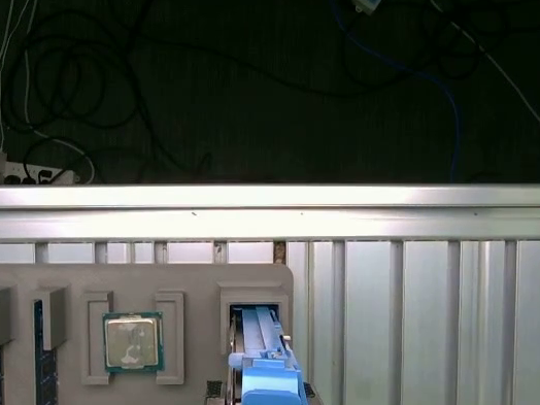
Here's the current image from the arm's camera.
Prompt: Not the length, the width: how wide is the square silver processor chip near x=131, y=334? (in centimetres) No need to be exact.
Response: It measures about 3 centimetres.

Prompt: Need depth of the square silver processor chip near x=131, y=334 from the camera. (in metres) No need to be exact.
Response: The depth is 0.25 metres.

